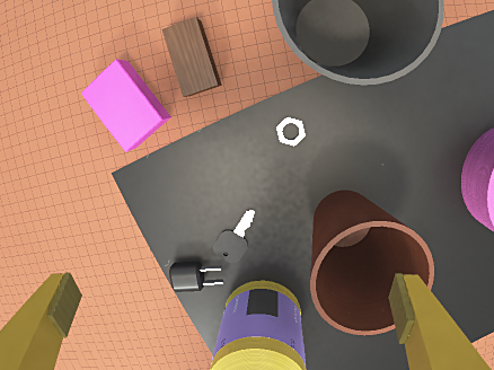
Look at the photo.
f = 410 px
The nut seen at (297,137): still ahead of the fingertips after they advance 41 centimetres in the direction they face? No
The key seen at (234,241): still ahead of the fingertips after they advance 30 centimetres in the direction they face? No
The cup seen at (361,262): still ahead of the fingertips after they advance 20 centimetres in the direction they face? No
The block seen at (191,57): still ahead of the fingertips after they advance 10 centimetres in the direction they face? Yes
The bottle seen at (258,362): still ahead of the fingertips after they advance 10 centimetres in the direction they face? No
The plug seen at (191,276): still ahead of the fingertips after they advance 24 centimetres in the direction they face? No
